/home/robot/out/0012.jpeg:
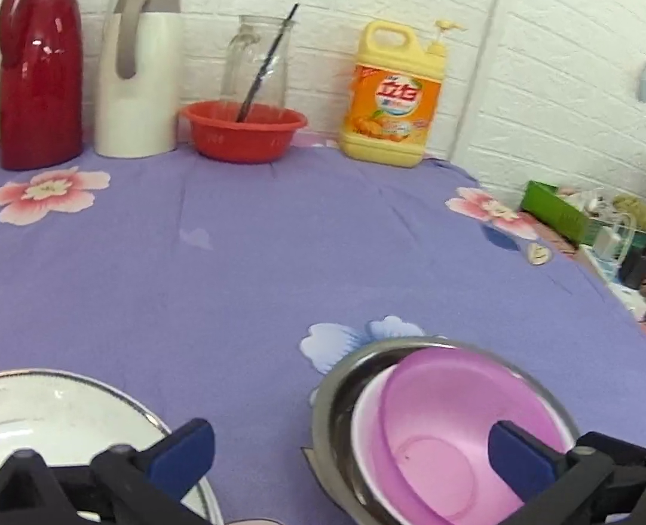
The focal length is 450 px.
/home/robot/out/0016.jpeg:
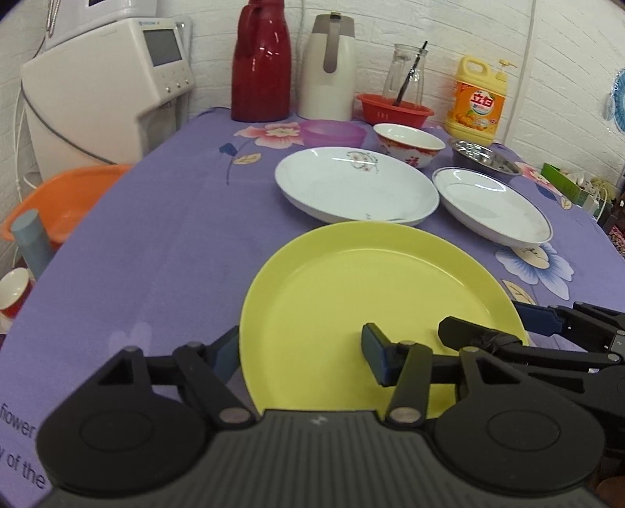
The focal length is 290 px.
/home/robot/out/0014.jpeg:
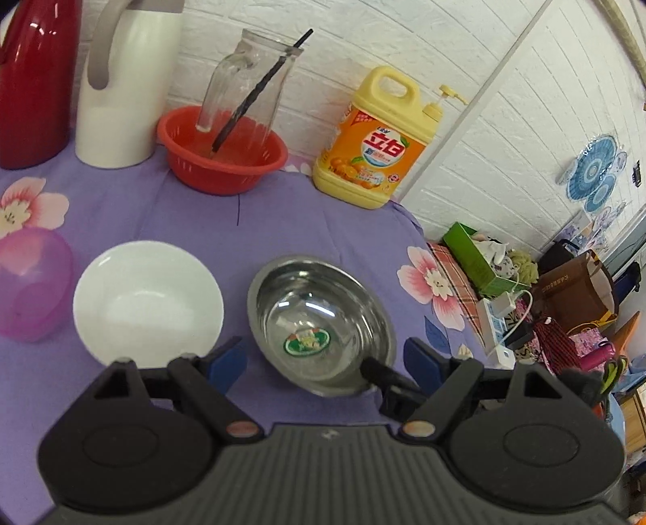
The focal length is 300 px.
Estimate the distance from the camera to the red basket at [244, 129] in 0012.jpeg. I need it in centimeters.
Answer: 55.4cm
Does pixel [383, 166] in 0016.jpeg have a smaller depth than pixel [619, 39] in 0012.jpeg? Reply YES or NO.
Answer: YES
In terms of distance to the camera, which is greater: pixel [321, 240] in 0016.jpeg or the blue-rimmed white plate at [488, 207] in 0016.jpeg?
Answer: the blue-rimmed white plate at [488, 207] in 0016.jpeg
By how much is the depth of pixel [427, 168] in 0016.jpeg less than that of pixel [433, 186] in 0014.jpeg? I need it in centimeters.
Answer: 24.2cm
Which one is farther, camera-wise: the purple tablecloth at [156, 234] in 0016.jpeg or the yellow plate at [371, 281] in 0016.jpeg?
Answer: the purple tablecloth
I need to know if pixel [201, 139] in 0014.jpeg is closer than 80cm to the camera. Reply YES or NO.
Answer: YES
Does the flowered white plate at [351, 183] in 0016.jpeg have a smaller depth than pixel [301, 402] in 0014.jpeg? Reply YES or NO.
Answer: NO
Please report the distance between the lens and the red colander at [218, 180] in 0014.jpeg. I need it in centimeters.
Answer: 33.5cm
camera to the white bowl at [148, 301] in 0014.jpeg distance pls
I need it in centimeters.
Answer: 21.2cm
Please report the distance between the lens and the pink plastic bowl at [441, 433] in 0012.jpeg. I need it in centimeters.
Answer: 22.1cm
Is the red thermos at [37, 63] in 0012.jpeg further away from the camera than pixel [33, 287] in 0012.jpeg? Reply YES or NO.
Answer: YES
